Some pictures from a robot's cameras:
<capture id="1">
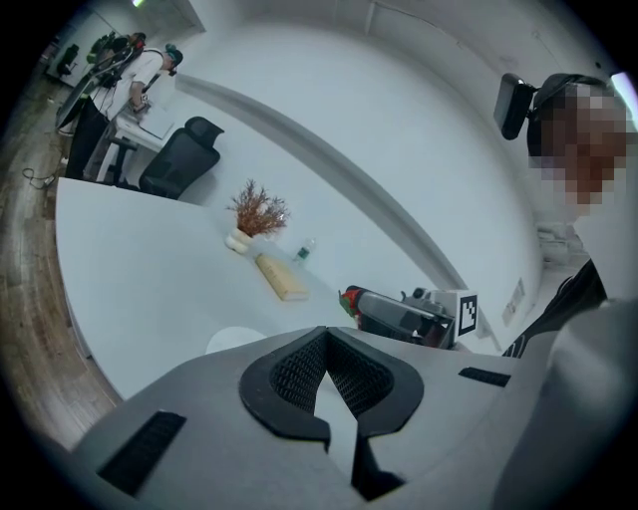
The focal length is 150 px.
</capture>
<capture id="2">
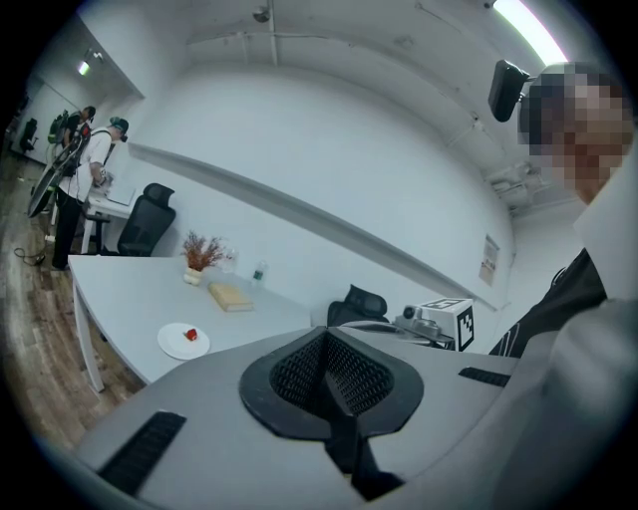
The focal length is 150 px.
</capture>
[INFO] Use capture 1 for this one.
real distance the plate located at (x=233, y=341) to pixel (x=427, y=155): 1.353 m
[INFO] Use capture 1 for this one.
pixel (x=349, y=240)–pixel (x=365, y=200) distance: 0.305 m
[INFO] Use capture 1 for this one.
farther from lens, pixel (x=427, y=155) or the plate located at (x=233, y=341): Pixel (x=427, y=155)
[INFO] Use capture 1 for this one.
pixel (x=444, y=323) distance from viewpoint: 0.153 m
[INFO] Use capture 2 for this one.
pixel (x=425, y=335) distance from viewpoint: 0.159 m
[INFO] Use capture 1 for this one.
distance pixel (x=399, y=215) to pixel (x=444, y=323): 0.974 m
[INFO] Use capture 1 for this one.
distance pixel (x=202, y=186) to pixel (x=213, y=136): 0.389 m
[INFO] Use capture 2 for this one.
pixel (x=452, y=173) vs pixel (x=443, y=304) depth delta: 0.996 m
